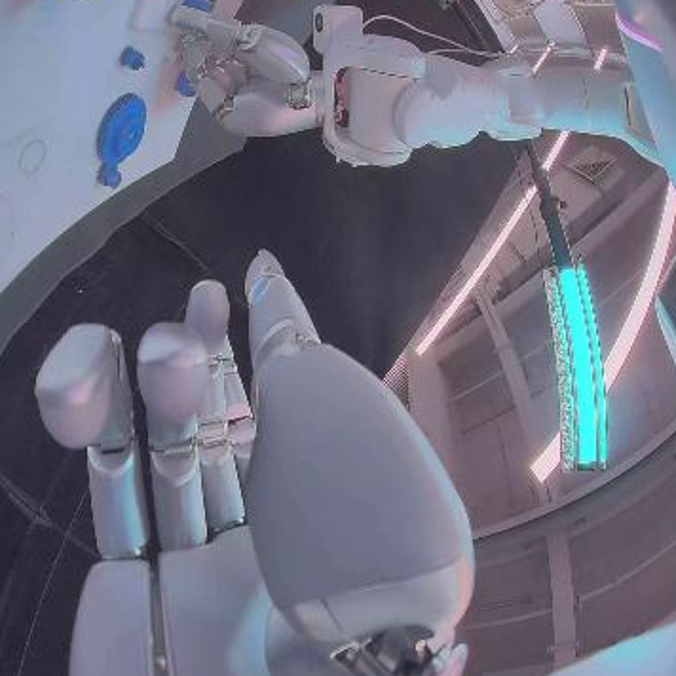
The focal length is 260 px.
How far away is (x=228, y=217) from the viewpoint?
0.887 meters

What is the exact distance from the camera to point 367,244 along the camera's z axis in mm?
1165

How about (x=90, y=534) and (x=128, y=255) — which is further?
(x=128, y=255)

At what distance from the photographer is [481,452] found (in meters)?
2.464

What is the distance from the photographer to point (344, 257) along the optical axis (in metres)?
1.162

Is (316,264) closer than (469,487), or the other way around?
(316,264)

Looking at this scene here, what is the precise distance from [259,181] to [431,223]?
0.825 m

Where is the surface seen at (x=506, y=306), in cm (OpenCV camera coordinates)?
(207.9, -33.8, 285.1)

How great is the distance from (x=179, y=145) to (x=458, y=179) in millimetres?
1253

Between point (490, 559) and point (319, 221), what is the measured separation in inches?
81.57

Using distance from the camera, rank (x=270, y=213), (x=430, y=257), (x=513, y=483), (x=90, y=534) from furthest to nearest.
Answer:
(x=513, y=483) → (x=430, y=257) → (x=270, y=213) → (x=90, y=534)

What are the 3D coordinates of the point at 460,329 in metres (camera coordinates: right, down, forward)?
(1.537, -0.105, 3.066)

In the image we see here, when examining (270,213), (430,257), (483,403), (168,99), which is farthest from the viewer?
(483,403)

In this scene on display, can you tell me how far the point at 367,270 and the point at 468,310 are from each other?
228.0cm

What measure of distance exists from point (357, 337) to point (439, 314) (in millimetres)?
1659

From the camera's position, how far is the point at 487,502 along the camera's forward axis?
83.73 inches

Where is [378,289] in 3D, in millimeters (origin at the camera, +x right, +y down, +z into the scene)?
(207, -195, 1290)

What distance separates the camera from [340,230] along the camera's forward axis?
3.606 ft

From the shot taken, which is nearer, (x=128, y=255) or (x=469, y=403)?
(x=128, y=255)

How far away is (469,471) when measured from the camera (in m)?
2.428

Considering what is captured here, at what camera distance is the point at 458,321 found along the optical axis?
303.3 cm

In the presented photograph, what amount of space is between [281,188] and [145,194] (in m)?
0.710

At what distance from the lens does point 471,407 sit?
2.743 m
